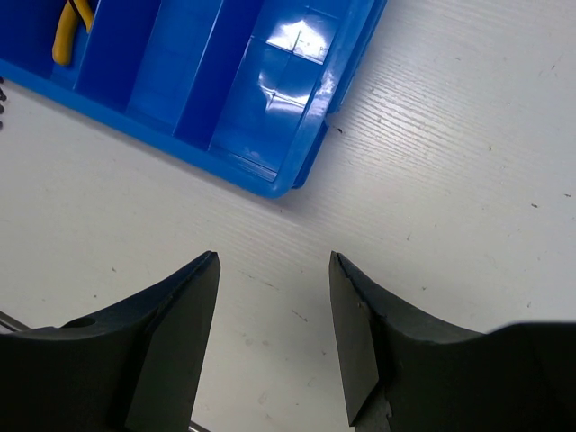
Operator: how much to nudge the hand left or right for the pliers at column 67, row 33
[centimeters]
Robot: Left: 18.0cm.
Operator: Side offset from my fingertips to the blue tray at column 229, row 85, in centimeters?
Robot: Left: 4.2cm.
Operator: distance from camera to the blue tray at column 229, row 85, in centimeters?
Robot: 27.8cm.
